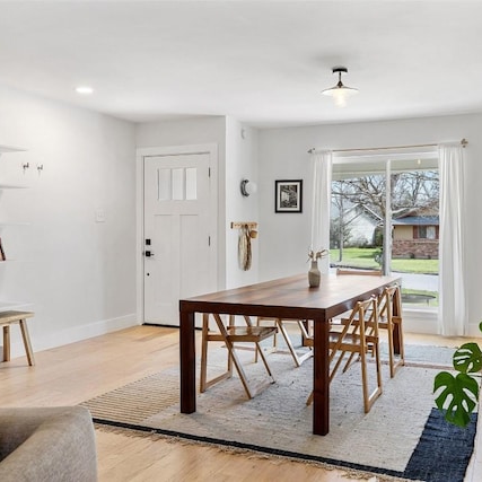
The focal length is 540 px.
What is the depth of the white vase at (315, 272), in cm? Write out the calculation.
Endpoints: (314, 259), (314, 288)
Actual size: about 20.8 cm
Apparent size = 288 - 259 = 29 px
Depth = focal length * actual size / apparent size = 540 * 20.8 / 29 = 387.3 cm
